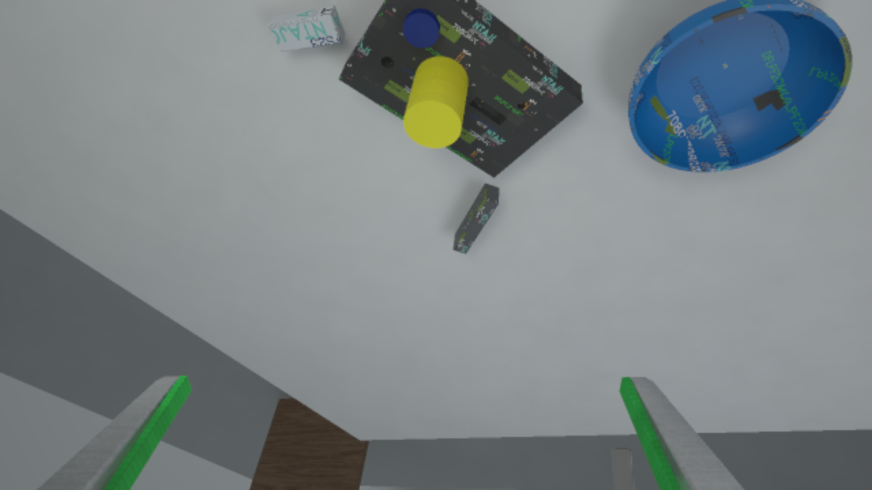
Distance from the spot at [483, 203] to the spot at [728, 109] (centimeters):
22
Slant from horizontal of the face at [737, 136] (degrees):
57
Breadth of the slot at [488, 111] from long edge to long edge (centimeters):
1
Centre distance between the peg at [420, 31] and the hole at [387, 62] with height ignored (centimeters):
4
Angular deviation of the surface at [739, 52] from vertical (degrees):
90
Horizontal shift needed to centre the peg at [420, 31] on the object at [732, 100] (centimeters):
23
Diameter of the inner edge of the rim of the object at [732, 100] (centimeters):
13
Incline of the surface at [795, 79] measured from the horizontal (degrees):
44
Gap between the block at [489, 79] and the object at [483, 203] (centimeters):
3
